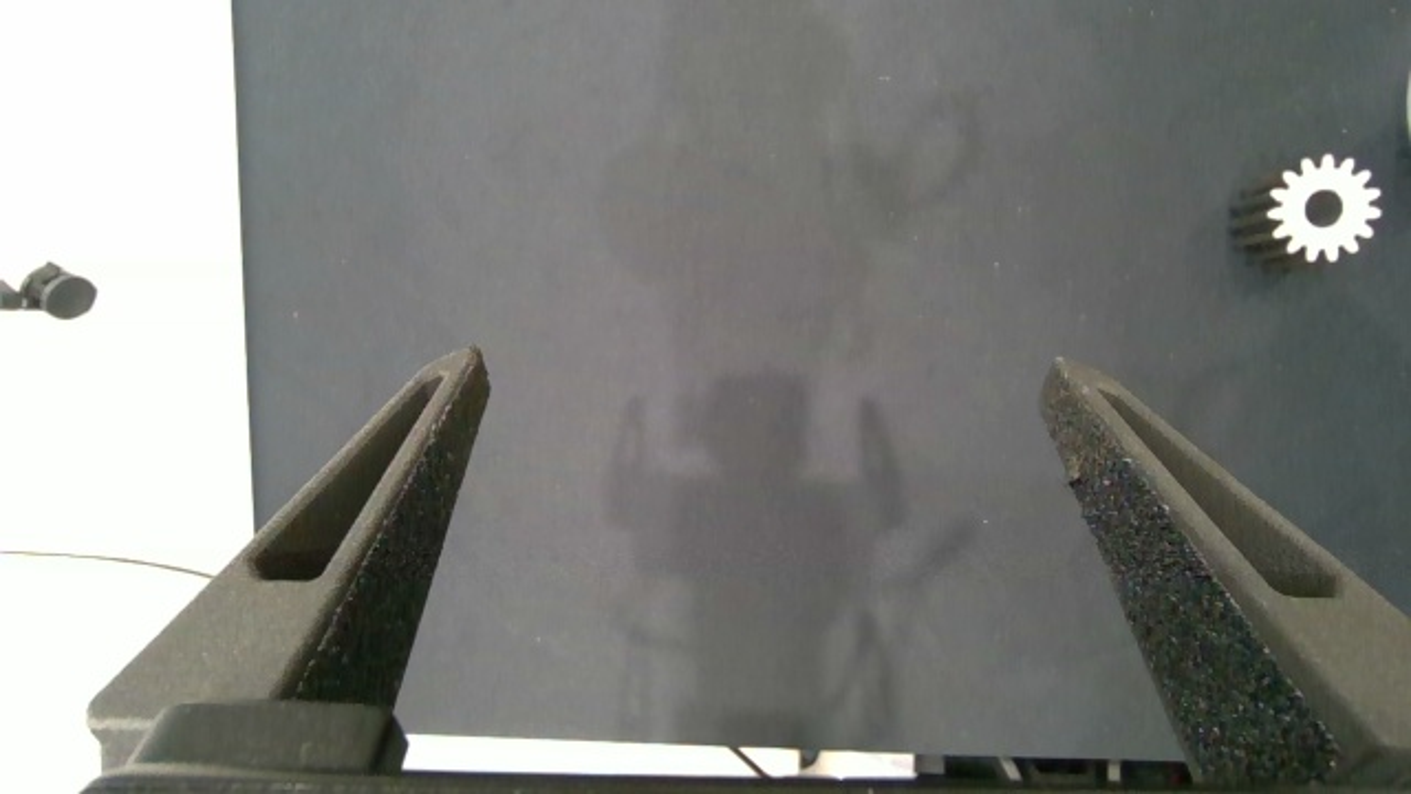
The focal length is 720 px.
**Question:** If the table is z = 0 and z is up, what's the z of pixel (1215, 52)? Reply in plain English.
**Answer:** Its height is 0.0 cm.

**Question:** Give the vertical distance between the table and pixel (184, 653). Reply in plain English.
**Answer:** Its height is 27.0 cm.

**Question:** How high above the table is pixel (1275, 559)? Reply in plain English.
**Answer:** It's 24.3 cm up.

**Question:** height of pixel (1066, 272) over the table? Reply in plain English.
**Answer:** Its height is 0.0 cm.

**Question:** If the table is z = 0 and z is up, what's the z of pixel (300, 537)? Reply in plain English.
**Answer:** It's 25.3 cm up.

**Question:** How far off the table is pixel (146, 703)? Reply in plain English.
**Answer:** Its height is 27.5 cm.

